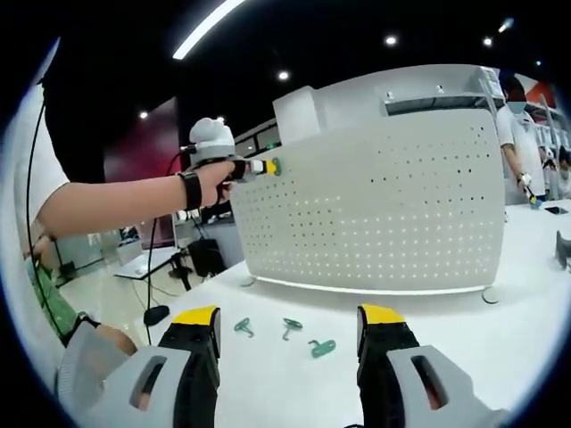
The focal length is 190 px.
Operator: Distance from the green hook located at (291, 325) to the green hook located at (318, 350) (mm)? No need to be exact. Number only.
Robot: 103
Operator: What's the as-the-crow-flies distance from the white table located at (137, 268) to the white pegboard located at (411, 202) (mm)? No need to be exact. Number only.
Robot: 940
